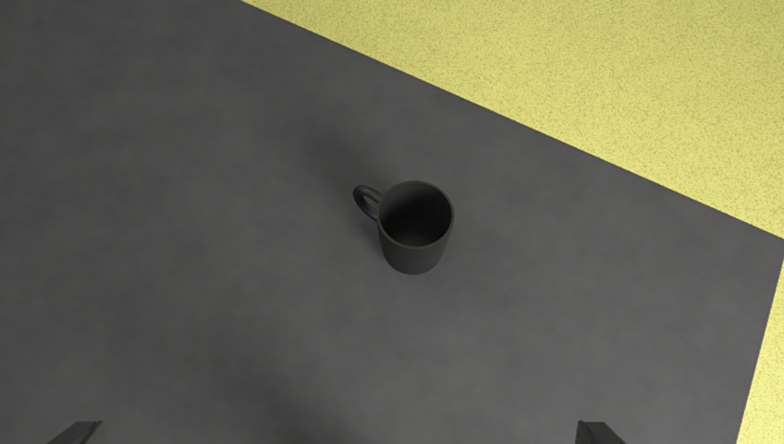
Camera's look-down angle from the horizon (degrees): 63
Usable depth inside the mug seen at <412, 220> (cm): 7
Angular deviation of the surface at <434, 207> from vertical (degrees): 3
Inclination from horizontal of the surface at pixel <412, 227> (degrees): 0
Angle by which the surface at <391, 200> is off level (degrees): 88
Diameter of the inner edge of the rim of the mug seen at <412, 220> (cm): 7
